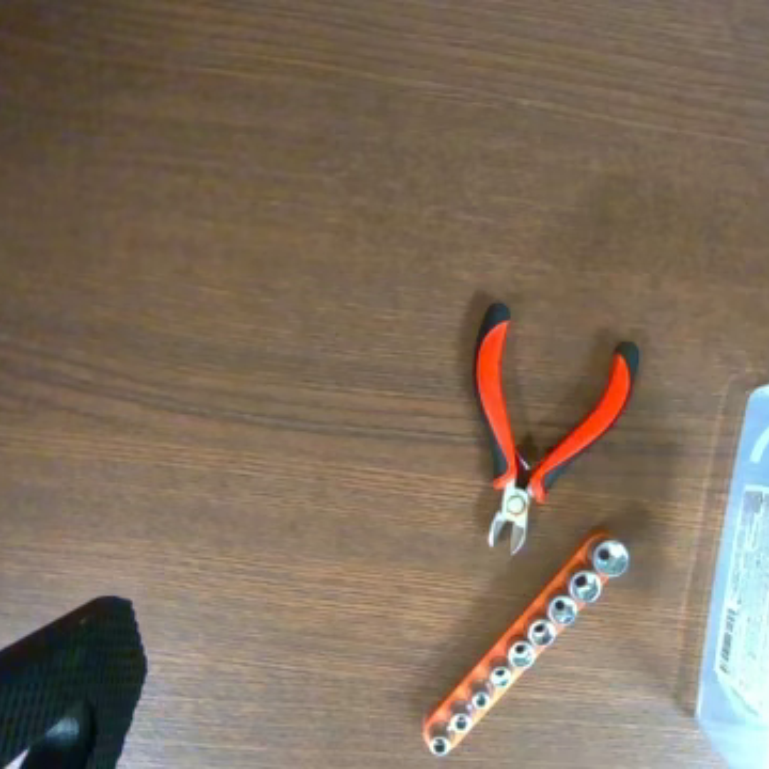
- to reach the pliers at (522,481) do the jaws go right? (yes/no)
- yes
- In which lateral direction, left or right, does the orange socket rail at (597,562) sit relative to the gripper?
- Right!
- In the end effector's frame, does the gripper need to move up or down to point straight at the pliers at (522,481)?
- In the tool frame, the vertical direction toward the pliers at (522,481) is down.
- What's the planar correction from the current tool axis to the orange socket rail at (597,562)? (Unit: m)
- It's 0.055 m to the right and 0.134 m down.
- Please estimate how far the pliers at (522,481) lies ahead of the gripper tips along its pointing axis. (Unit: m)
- The pliers at (522,481): 0.192 m.
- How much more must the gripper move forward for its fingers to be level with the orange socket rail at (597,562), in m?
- 0.172 m more.
